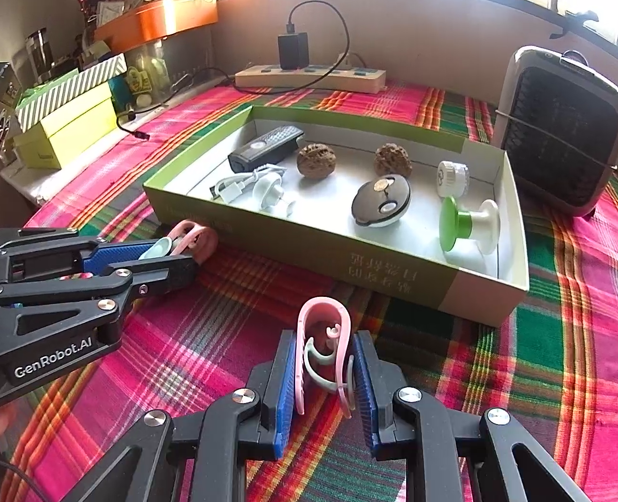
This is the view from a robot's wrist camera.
Estimate the distance from the camera to the spot at (503, 393). [cm]

10.7

Estimate the distance from the camera to the spot at (270, 300). [cm]

15.5

Estimate the distance from the camera to the spot at (313, 499). [cm]

8.7

Estimate the distance from the camera to the spot at (329, 245). [cm]

14.2

Estimate the distance from the camera to the spot at (416, 356). [cm]

12.7

Estimate the distance from the camera to the spot at (355, 243). [cm]

13.3

At what distance from the camera does the spot at (178, 384) appear, in cm?

12.4

